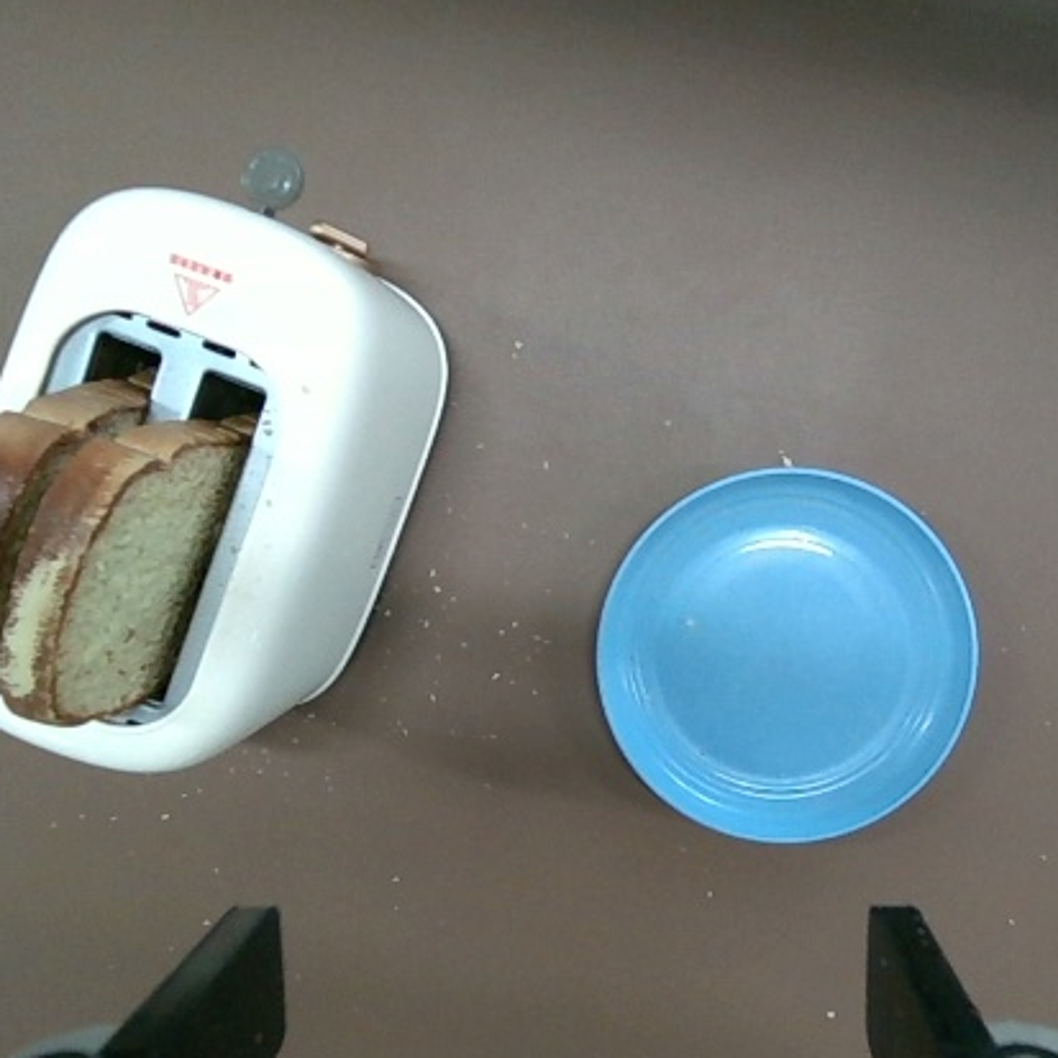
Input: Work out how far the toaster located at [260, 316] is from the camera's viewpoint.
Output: 36.2 cm
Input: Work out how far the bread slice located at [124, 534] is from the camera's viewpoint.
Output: 31.9 cm
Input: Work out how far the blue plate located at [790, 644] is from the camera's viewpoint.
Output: 53.3 cm
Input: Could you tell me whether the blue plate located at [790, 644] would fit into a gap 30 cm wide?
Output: Yep
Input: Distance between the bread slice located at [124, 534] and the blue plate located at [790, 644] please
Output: 33.1 cm
